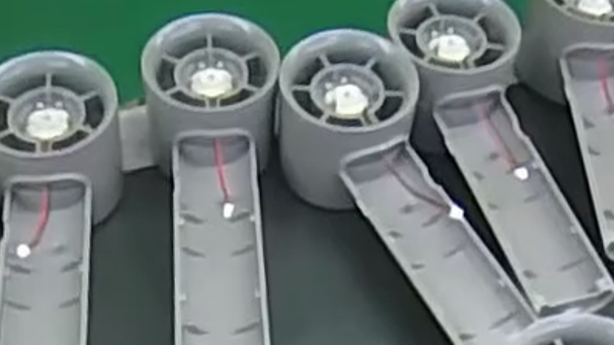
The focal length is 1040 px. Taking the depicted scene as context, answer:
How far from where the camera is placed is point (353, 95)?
0.432 metres

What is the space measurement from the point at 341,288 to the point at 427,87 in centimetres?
9.4

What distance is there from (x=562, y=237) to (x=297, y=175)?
0.113m

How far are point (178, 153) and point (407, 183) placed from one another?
9.5 cm

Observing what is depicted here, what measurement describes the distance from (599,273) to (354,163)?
104 millimetres

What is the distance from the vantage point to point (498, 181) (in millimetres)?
438

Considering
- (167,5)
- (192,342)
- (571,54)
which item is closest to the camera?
(192,342)

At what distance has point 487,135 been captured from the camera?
44.9 cm

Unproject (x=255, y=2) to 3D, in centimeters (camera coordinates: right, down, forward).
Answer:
(-5.9, -19.8, 120.4)

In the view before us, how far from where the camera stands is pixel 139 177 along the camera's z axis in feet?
1.524

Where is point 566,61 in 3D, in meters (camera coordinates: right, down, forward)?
(0.117, -0.050, 0.470)

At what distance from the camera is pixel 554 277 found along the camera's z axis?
409mm

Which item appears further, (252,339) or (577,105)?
(577,105)

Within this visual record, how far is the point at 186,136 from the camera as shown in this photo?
42.6cm

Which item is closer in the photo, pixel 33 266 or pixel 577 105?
pixel 33 266

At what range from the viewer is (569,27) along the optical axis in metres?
0.470

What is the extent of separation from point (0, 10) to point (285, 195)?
27.19 inches

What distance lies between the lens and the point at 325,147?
0.430 meters

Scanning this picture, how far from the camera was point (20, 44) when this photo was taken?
3.516 feet

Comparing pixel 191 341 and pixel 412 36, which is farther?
pixel 412 36

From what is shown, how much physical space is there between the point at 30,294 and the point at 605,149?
245 millimetres

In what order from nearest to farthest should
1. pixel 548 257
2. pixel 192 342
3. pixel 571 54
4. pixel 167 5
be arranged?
1. pixel 192 342
2. pixel 548 257
3. pixel 571 54
4. pixel 167 5

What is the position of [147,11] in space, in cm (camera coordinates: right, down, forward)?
(-17.8, -18.0, 115.4)
